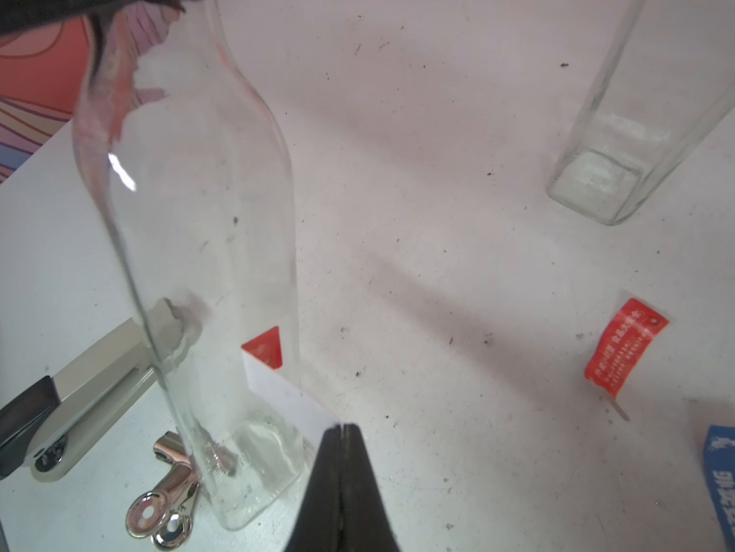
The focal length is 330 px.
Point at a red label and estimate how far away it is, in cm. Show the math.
Position in the image: (635, 326)
Edge pixels: (596, 383), (649, 308)
Size in the image = sqrt((649 - 596)^2 + (383 - 308)^2) = 92 px
Physical size: about 5.4 cm
Depth = focal length * physical size / size in the image = 330 * 5.4 / 92 = 19.4 cm
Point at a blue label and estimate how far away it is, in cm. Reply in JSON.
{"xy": [731, 446], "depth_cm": 16.9}
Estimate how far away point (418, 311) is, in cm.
23.8
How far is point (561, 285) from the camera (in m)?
0.223
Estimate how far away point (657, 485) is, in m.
0.172
